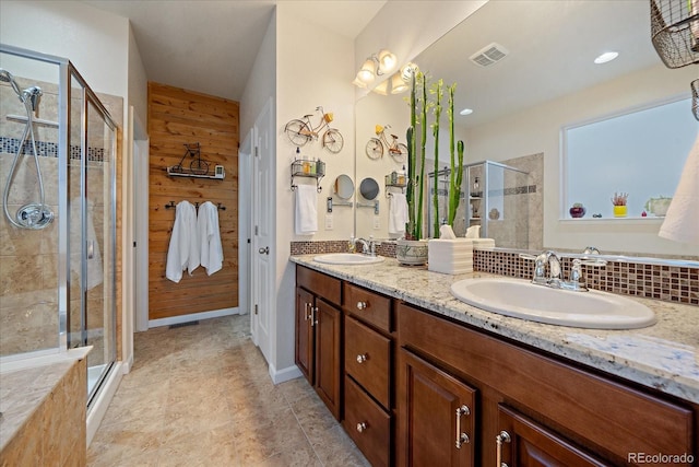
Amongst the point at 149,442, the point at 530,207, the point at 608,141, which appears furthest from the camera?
the point at 149,442

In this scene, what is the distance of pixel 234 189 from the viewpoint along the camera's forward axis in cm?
336

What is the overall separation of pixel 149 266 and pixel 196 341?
1.03 metres

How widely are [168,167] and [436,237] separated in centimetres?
296

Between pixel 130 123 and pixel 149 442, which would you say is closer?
pixel 149 442

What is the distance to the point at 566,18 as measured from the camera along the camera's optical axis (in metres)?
1.03

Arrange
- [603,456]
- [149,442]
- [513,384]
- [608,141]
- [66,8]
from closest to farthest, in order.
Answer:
[603,456] → [513,384] → [608,141] → [149,442] → [66,8]

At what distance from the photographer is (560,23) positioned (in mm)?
1046

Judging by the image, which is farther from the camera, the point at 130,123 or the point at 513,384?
the point at 130,123

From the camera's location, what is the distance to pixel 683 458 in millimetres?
406

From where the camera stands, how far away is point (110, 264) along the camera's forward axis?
2037 millimetres

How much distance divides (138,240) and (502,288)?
3.26 meters

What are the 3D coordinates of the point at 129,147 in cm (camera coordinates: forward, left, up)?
(217, 173, 68)

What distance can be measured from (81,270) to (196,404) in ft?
3.52

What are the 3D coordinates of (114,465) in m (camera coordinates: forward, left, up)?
(1.24, 1.06, -1.04)

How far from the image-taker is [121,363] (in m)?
1.98

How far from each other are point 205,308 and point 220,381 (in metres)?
1.51

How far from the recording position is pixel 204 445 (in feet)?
4.46

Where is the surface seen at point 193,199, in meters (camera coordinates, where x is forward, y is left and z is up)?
(3.16, 1.78, 0.39)

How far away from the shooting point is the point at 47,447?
871mm

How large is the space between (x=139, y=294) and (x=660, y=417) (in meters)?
3.59
